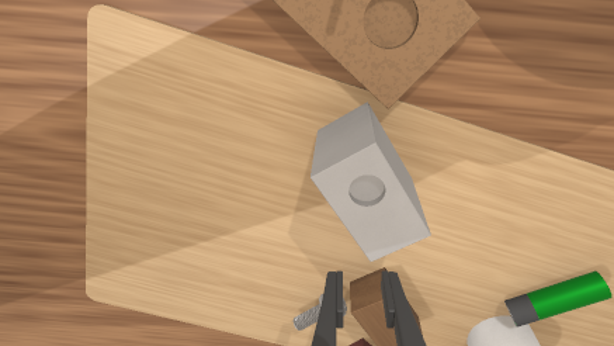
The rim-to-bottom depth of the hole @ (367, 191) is 0.5 cm.
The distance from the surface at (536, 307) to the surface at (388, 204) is 17.9 cm.
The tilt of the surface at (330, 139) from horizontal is 90 deg.
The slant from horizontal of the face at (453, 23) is 0 deg.
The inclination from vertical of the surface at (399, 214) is 90 deg.
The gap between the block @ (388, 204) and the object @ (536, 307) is 13.5 cm.
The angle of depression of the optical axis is 62 deg.
